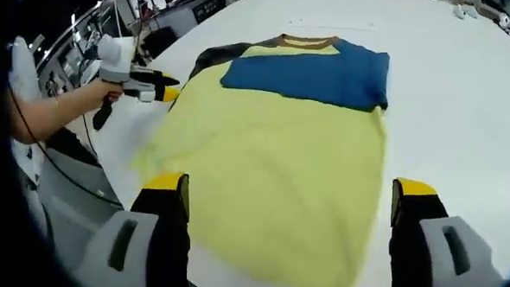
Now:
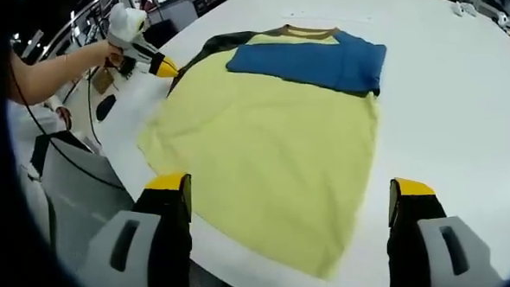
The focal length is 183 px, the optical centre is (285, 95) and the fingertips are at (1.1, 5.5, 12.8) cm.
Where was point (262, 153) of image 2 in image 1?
[260, 177]
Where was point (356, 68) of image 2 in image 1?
[359, 80]
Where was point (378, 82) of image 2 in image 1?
[384, 95]
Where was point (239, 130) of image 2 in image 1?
[235, 153]
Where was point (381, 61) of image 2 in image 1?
[385, 71]
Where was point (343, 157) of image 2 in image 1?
[349, 180]
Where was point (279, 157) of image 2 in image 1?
[279, 182]
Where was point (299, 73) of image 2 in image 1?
[298, 87]
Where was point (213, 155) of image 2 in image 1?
[209, 179]
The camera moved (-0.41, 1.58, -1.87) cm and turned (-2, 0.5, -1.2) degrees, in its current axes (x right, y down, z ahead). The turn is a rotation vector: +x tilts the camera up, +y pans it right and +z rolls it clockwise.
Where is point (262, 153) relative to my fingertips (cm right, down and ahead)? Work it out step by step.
Match in image 1: (260, 177)
Lens distortion: too large to triangulate
Estimated depth: about 21.5 cm
Right of the camera: about -2.9 cm
Down from the camera: about 7.1 cm
From the fingertips = (right, down, depth) - fingertips = (-2.9, 7.1, 21.5) - (1.1, 5.5, 12.8) = (-4.0, 1.6, 8.7) cm
If I closed now, would that point be between the fingertips? no
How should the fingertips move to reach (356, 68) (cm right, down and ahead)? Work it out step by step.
Match in image 1: (359, 80)
Lens distortion: small
With the camera's turn undone = (359, 80) rotated by (2, -0.5, 1.2) degrees = (358, 75)
Parallax in y = 75 - 68 = 7 px, too small to triangulate
Estimated depth: about 28.8 cm
Right of the camera: about 11.8 cm
Down from the camera: about -4.6 cm
From the fingertips = (right, down, depth) - fingertips = (11.8, -4.6, 28.8) - (1.1, 5.5, 12.8) = (10.7, -10.1, 16.0) cm
If I closed now, would that point be between the fingertips? no
